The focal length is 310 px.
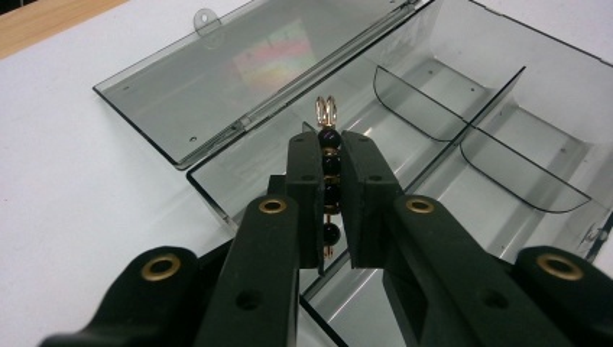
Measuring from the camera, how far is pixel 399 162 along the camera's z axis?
0.569ft

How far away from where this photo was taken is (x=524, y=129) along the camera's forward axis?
0.185 meters

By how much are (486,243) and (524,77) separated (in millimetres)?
103

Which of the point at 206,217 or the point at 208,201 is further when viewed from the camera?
the point at 206,217

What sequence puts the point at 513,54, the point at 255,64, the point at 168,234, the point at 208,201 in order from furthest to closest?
the point at 255,64 > the point at 513,54 > the point at 168,234 > the point at 208,201

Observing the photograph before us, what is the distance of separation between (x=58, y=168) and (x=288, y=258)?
0.181 metres

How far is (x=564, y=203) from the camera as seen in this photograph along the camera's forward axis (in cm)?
14.5

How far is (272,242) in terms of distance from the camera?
65 millimetres

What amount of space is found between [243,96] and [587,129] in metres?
0.200

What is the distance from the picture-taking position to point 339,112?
0.191m

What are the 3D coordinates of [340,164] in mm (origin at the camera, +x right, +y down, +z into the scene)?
(12, -3, 113)

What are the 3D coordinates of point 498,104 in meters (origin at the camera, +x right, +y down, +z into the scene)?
(0.118, -0.043, 0.192)

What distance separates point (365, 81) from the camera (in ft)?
0.630

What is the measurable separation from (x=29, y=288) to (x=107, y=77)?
0.454 feet

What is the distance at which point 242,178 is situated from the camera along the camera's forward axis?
0.168m

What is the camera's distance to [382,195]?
8.2cm

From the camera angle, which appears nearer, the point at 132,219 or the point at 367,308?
the point at 367,308

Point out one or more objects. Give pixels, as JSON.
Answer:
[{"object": "beaded pin", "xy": [328, 174]}]
